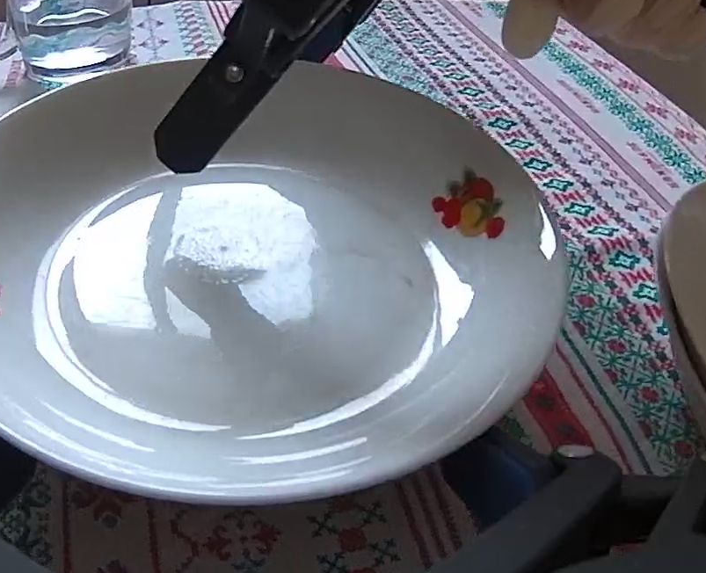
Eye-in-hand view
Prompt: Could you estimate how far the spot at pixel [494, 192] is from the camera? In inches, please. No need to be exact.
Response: 8 in

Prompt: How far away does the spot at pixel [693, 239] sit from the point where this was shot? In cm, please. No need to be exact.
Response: 20 cm

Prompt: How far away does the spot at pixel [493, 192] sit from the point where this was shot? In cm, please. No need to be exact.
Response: 20 cm

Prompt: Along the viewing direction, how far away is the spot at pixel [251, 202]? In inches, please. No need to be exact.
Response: 9 in

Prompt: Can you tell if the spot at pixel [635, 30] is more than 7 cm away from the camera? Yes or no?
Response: yes

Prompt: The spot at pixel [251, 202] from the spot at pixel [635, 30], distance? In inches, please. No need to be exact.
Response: 5 in

